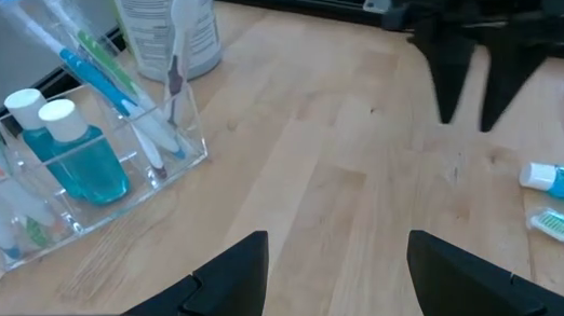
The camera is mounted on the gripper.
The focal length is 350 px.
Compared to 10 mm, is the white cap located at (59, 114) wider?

Yes.

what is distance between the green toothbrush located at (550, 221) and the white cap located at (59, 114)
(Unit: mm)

365

